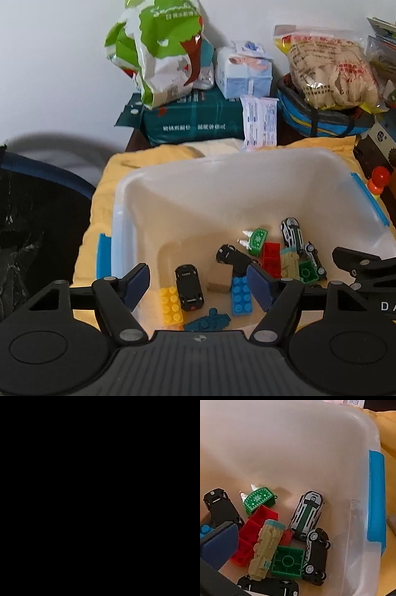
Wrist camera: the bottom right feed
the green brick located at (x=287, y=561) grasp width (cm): 3.2
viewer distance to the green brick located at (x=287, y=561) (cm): 26.1
